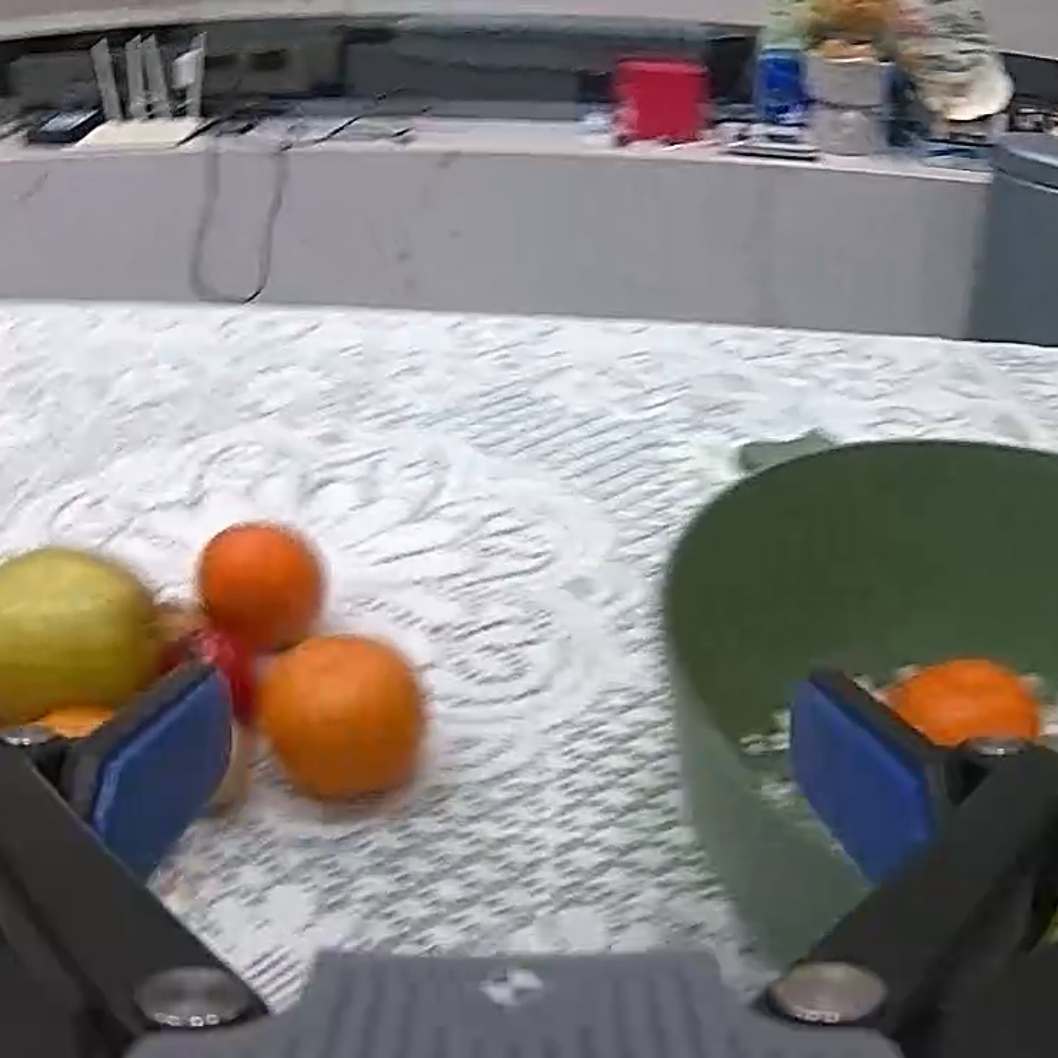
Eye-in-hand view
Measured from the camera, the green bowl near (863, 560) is 32 centimeters away.
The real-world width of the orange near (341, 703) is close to 5 centimeters.
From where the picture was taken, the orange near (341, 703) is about 28 centimeters away.
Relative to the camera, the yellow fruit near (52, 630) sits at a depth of 28 centimeters.
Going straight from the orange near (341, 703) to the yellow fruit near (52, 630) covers 8 centimeters.
